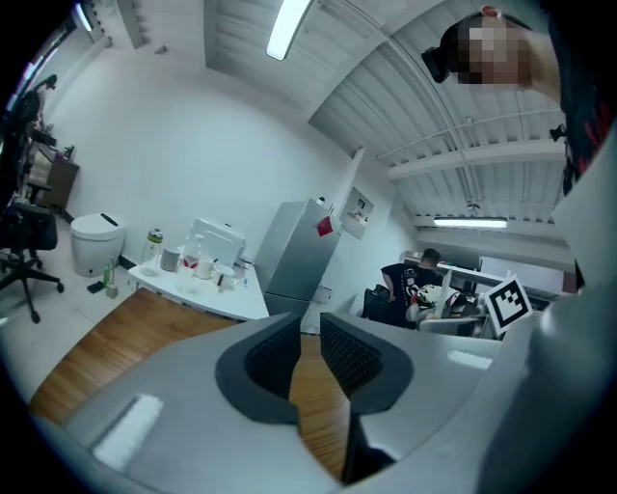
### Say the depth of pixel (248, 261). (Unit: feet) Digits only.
4.5

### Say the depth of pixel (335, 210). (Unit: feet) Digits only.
6.4

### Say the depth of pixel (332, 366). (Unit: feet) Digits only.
0.3

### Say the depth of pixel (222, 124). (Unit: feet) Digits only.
4.0

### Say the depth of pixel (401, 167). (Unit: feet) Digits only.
6.5

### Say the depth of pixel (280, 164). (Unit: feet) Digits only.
5.2

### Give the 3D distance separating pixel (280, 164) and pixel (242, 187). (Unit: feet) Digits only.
1.7

